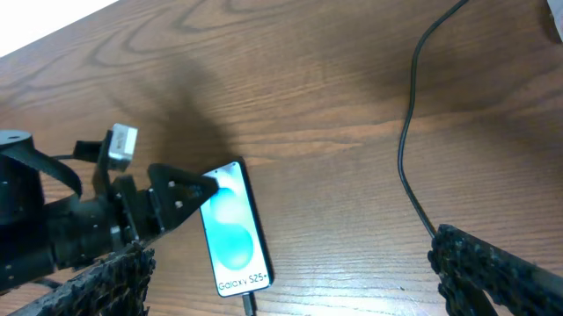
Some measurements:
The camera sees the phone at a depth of 34 cm.
